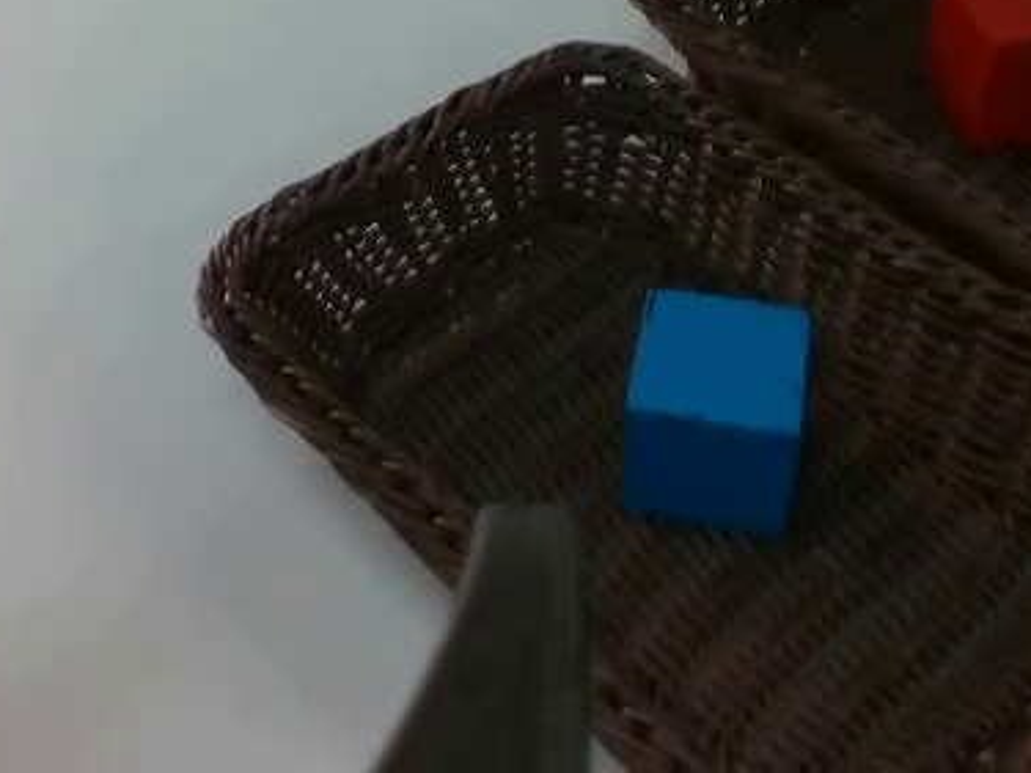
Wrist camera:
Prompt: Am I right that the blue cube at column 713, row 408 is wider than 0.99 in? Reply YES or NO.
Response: YES.

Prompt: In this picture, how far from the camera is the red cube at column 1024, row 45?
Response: ~58.8 cm.

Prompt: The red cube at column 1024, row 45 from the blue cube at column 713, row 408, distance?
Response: ~19.8 cm.

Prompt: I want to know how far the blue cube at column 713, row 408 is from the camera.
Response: ~48.3 cm.

